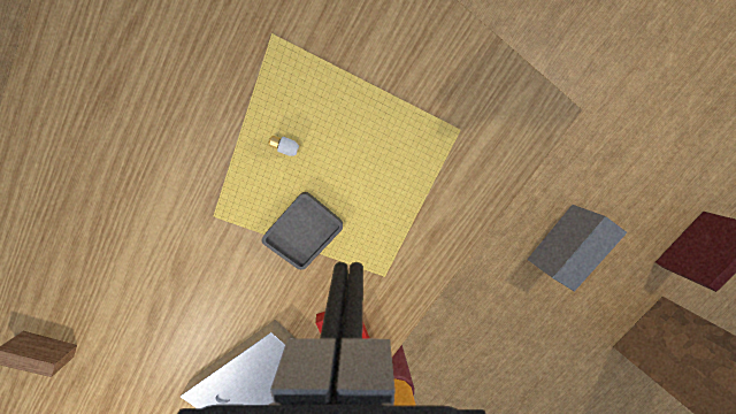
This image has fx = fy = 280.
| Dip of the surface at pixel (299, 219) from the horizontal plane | 0° |
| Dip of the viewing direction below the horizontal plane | 72° |
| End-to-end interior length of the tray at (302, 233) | 9.0 centimeters |
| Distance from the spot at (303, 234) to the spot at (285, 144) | 13.4 centimeters |
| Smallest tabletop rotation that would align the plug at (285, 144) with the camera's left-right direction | 22° |
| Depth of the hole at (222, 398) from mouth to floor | 0.4 centimeters |
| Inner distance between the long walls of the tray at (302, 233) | 6.9 centimeters |
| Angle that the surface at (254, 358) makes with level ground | 0° |
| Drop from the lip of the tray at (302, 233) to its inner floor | 1.0 centimeters |
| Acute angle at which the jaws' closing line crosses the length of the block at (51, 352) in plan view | 26° |
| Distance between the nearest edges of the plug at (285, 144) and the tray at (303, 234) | 5.4 centimeters |
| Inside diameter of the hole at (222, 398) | 2.3 centimeters |
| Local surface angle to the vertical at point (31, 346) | 0° |
